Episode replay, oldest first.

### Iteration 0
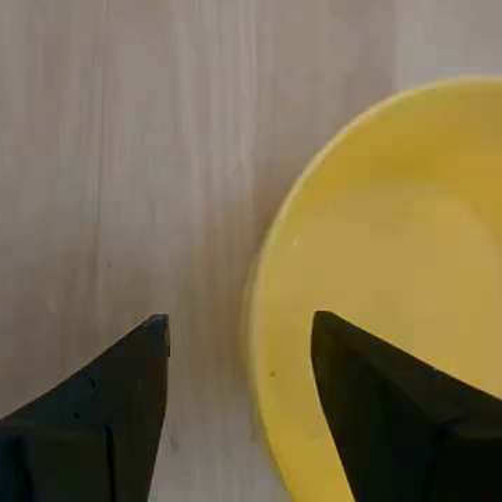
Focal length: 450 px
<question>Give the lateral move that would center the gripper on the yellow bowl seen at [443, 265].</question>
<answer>right by 0.070 m</answer>

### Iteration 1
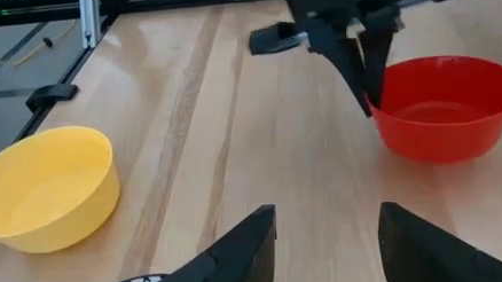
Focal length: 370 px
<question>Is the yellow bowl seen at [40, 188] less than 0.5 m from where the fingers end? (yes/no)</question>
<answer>yes</answer>
